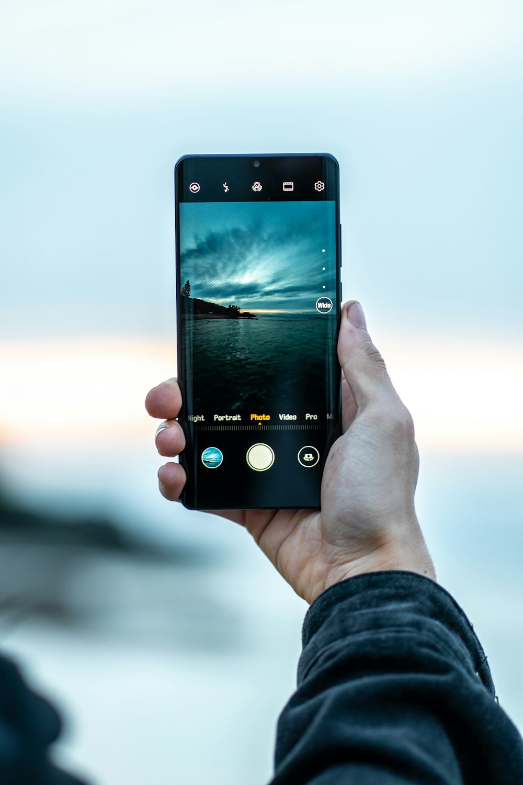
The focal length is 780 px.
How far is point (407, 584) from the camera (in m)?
0.272
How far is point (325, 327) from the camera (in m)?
0.351
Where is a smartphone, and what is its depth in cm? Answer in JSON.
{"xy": [257, 327], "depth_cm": 34.9}
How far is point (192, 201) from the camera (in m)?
0.350
